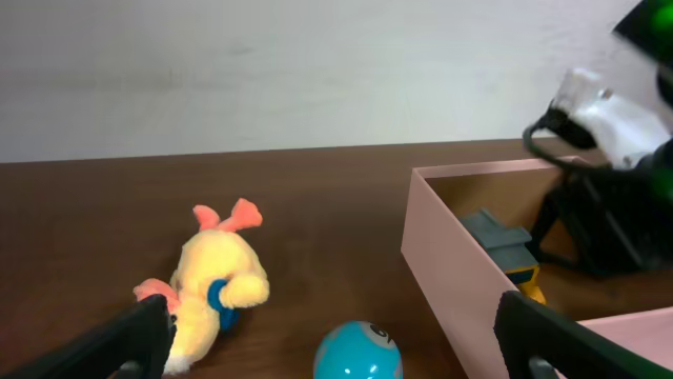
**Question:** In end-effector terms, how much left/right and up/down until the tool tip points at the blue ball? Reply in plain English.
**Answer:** That's 1.3 centimeters right and 10.8 centimeters down.

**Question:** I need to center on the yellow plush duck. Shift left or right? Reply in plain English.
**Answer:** Left!

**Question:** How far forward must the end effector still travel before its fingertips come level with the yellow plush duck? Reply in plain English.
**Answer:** 13.8 centimeters more.

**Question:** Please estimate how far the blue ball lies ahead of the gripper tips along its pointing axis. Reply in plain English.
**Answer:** Approx. 7.2 centimeters.

